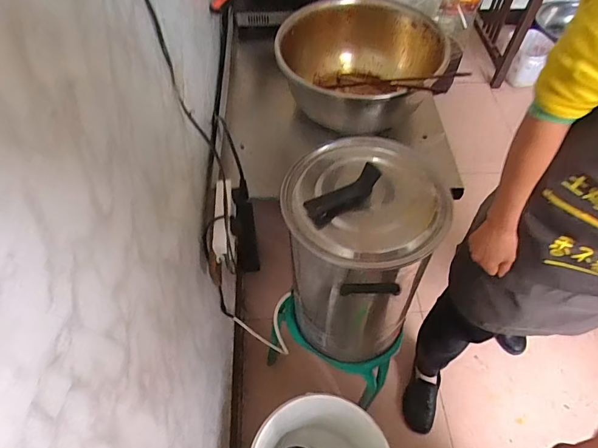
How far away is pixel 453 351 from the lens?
109.2 cm

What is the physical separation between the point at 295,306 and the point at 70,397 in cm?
63.1

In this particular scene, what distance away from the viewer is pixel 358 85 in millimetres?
1000

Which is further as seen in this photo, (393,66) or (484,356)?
(484,356)

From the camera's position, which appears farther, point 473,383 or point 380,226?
point 473,383

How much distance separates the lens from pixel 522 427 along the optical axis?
4.004ft

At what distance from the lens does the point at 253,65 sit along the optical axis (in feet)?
4.29

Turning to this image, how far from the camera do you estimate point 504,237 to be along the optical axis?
2.350 feet

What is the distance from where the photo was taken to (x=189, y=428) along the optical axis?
70.2 centimetres

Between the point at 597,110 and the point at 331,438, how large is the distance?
0.99 metres

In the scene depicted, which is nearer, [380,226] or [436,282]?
[380,226]

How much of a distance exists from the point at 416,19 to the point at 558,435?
3.920 ft

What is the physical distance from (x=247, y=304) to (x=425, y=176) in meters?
0.95

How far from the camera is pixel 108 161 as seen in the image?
41.2cm

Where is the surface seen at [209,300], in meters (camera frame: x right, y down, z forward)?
(-0.205, 0.177, 0.962)

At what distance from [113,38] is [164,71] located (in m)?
0.19

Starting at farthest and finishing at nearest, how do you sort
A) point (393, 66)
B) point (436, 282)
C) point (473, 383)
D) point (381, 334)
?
point (436, 282) > point (473, 383) > point (393, 66) > point (381, 334)

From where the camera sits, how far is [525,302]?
81.8 centimetres

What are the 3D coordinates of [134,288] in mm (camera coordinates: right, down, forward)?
(-187, 73, 474)

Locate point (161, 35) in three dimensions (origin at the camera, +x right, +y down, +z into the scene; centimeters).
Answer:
(-19.5, -26.7, 59.3)

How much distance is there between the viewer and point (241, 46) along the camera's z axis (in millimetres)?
1307

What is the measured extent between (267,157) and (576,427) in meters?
1.15

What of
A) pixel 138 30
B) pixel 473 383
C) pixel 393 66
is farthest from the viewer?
pixel 473 383
